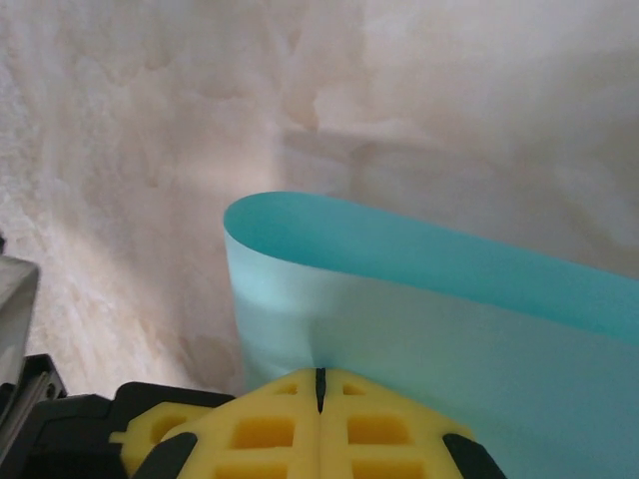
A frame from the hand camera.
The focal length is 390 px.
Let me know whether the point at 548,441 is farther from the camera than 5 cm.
Yep

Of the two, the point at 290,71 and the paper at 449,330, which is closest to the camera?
The paper at 449,330, it seems.

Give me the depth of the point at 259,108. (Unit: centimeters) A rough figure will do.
The depth is 11 cm.

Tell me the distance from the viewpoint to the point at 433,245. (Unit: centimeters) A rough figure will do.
Roughly 8 cm.

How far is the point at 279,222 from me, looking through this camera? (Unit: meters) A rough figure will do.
Roughly 0.09 m from the viewpoint.

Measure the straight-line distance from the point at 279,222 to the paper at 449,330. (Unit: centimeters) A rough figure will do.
4 cm or so.

